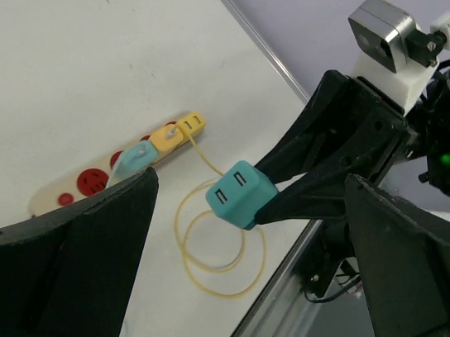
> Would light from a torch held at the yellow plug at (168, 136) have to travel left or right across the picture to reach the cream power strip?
left
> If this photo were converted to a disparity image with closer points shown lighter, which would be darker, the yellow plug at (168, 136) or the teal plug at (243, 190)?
the yellow plug
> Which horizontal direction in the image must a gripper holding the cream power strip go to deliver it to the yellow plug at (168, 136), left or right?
right
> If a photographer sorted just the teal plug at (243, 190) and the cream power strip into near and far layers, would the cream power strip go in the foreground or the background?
the background
